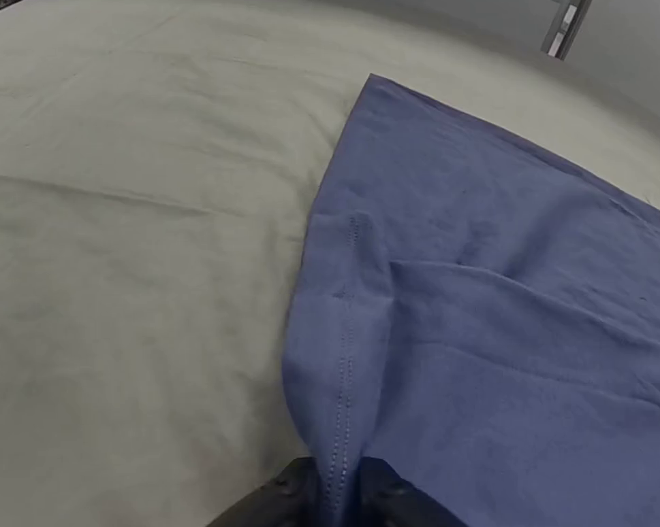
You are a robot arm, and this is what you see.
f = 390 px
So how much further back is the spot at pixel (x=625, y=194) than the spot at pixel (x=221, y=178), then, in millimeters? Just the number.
77
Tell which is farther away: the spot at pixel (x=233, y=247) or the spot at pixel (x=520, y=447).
spot at pixel (x=233, y=247)
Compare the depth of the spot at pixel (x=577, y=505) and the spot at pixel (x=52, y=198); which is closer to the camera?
spot at pixel (x=577, y=505)
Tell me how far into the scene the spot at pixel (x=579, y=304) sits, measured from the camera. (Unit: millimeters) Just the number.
190
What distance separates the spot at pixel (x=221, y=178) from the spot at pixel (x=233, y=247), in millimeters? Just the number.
53
